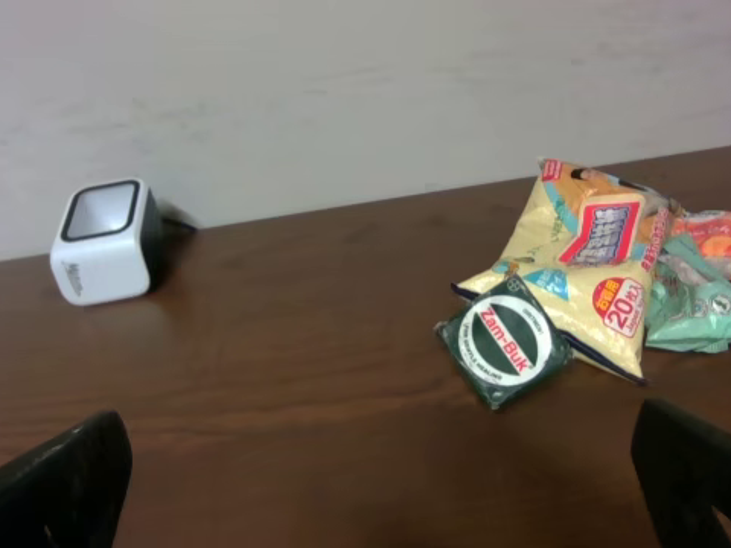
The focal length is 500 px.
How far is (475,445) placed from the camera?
0.293 metres

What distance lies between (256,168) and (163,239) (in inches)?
5.90

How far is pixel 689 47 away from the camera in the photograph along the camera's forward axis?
559 mm

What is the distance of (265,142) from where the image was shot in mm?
564

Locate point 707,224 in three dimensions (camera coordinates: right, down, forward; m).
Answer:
(0.294, -0.043, 0.418)

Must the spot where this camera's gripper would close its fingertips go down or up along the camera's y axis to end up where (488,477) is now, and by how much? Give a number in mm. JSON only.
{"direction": "down", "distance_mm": 79}

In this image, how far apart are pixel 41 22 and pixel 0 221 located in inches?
9.46

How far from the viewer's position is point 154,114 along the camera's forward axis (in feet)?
1.764

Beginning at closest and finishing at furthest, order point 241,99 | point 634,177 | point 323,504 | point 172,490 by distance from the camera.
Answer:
point 323,504
point 172,490
point 241,99
point 634,177

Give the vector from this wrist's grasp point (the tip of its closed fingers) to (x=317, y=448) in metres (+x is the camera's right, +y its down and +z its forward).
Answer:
(-0.031, 0.074, 0.213)

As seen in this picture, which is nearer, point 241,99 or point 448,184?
point 241,99

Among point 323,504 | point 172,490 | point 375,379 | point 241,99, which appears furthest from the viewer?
point 241,99

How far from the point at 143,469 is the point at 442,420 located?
19.2cm

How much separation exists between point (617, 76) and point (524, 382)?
0.447 meters

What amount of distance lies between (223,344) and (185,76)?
29.8cm

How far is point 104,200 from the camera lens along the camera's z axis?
50.4cm

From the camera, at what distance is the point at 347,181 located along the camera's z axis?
59.9 centimetres

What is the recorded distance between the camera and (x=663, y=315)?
33.6 cm

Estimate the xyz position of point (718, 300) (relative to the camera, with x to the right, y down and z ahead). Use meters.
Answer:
(0.236, 0.018, 0.325)

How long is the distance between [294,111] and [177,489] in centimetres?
40.2

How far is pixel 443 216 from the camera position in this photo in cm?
55.9

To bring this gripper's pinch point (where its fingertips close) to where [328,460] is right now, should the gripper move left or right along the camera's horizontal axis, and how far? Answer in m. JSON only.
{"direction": "left", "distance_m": 0.024}

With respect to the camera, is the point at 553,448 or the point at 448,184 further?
the point at 448,184

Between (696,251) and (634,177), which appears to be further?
(634,177)

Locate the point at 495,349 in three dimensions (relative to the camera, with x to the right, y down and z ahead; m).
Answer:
(0.081, 0.047, 0.306)

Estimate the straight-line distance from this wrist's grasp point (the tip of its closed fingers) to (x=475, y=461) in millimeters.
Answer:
212

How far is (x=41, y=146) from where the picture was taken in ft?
1.789
